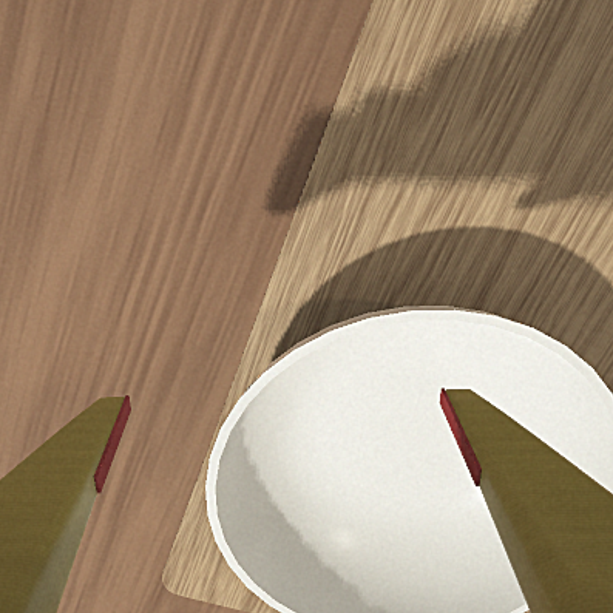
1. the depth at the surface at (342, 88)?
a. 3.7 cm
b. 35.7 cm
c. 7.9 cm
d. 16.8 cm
d
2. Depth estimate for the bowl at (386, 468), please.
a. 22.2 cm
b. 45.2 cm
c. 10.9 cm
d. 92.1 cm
a
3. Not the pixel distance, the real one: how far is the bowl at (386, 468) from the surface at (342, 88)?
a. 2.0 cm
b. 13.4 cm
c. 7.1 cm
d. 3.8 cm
b
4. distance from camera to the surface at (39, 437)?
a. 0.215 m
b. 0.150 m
a
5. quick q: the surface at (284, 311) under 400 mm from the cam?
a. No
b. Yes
b
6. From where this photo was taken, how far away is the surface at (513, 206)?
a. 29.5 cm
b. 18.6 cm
b
